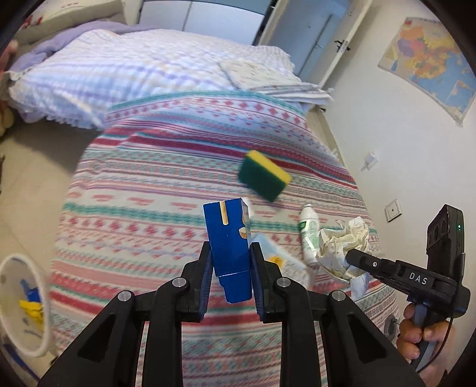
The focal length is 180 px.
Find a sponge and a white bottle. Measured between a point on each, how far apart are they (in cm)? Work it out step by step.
Sponge: pixel (263, 176), depth ≈ 31.1 cm
White bottle: pixel (308, 235), depth ≈ 29.8 cm
Gap across the image ≈ 12.9 cm
Depth gap = 31.1 - 29.8 = 1.3 cm
Total distance = √(gap across the image² + depth gap²) = √(12.9² + 1.3²) = 13.0 cm
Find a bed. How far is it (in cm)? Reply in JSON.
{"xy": [178, 185], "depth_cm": 30.1}
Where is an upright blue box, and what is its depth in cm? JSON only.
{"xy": [229, 247], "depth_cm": 11.5}
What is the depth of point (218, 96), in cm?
31.7
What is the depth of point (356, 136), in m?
1.069
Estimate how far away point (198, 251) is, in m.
0.251
